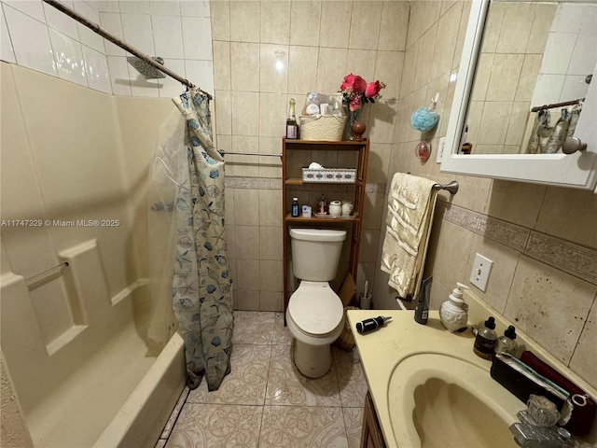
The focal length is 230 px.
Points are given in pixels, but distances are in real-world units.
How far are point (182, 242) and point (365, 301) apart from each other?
138cm

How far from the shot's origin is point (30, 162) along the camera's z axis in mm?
1037

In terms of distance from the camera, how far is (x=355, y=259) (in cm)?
169

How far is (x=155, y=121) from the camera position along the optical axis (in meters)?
1.55

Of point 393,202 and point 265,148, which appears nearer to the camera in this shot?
point 393,202

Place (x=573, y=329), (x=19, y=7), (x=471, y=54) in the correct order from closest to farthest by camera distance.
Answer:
1. (x=573, y=329)
2. (x=471, y=54)
3. (x=19, y=7)

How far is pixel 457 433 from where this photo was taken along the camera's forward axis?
2.03 feet

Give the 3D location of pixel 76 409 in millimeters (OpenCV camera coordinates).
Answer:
(-1080, 899, 1123)

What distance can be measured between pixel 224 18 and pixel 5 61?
1.09 metres

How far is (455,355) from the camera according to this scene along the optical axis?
0.70 metres

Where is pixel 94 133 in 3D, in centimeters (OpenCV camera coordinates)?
(-122, -54, 138)

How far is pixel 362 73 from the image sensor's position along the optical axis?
1.54 m

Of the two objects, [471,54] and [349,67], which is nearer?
[471,54]

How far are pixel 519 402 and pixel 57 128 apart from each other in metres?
2.06

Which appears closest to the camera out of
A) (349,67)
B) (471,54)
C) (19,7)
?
(471,54)

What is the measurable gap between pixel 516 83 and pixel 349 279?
4.78 feet

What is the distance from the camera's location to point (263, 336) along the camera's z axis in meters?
1.77

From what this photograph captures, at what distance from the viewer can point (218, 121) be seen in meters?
1.62

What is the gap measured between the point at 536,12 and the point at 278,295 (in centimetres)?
196

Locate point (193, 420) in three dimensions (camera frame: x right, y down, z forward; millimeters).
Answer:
(-550, 1028, 1212)

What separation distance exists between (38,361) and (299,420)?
4.18 ft

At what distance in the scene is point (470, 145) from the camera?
2.26ft

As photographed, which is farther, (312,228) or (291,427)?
(312,228)
